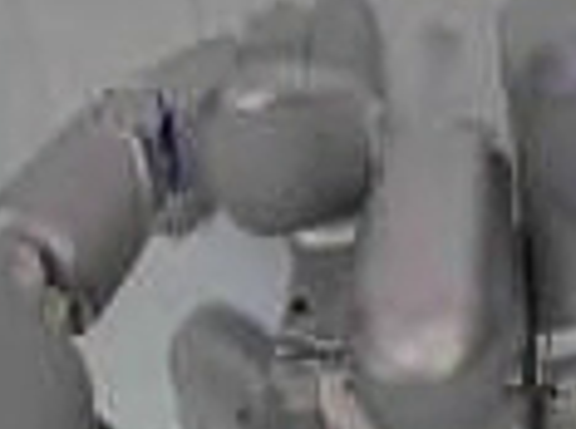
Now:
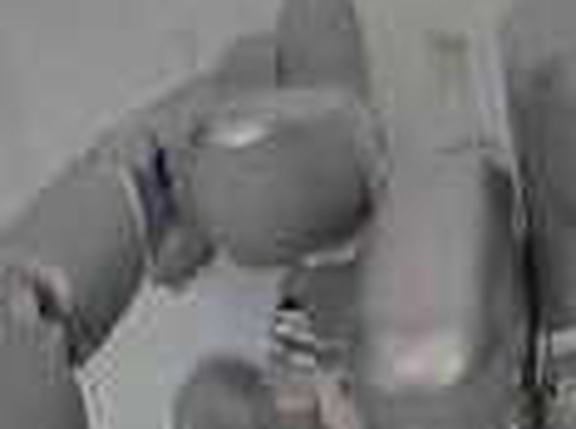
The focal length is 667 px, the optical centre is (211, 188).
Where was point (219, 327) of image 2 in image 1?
[219, 277]
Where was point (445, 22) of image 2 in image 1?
[448, 13]
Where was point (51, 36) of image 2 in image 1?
out of view
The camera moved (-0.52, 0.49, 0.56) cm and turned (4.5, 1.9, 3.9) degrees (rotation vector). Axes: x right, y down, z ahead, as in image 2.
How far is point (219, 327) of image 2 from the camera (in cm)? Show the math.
Match in image 1: (219, 277)
Lens distortion: too large to triangulate
Estimated depth ≈ 20.2 cm
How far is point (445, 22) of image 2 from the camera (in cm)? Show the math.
Match in image 1: (448, 13)
Lens distortion: too large to triangulate
Estimated depth ≈ 11.6 cm
